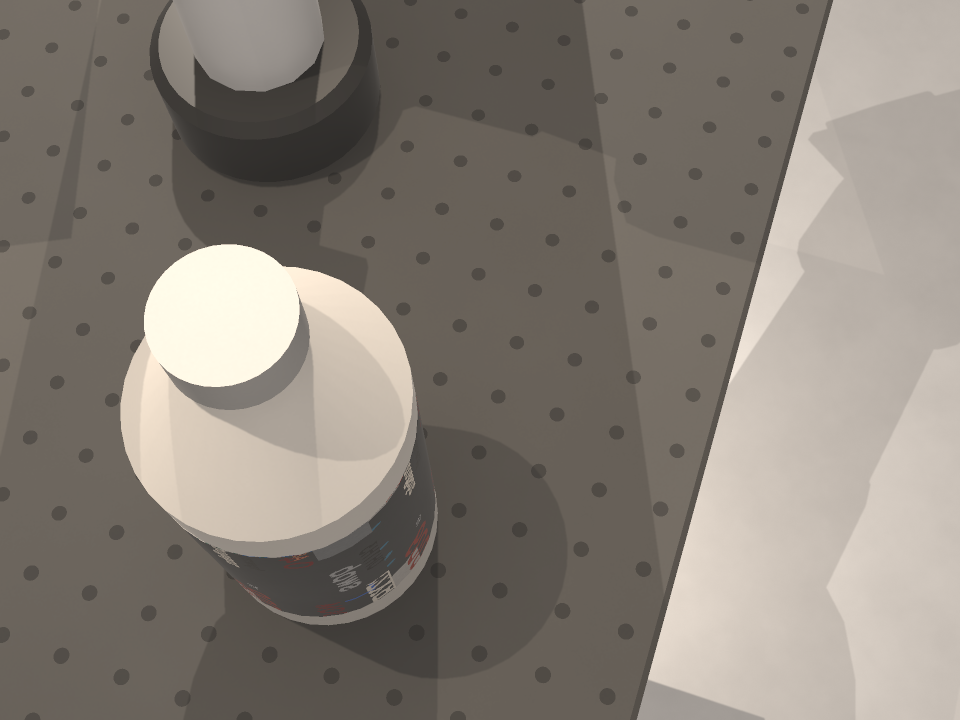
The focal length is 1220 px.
closest to lens, point <235, 142> or point <175, 277>: point <175, 277>
the bottle seen at <282, 433> depth from viewpoint: 25.0 centimetres
farther from lens, point <278, 290> or point <393, 525>: point <393, 525>
distance from point <840, 443> to the bottle seen at <282, 433>: 97.6 centimetres
measured distance point <235, 142> to point <175, 277>: 16.9 centimetres
point <133, 341> depth from viewpoint: 40.1 centimetres
